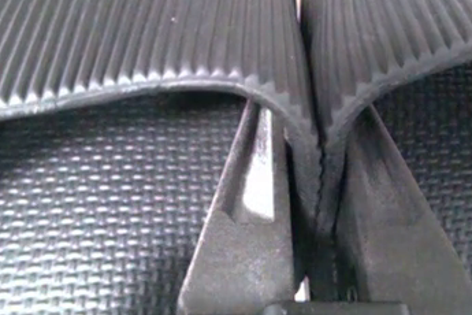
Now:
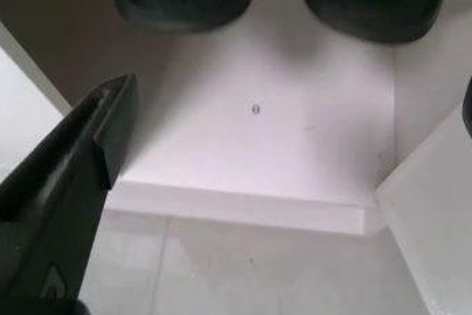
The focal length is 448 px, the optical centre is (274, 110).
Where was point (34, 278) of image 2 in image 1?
on the gripper
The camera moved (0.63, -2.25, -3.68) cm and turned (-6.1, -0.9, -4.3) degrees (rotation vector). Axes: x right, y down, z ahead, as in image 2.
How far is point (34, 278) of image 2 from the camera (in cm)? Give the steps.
Same point in image 1: it moves with the camera, so can't triangulate
Estimated depth ≈ 7.0 cm
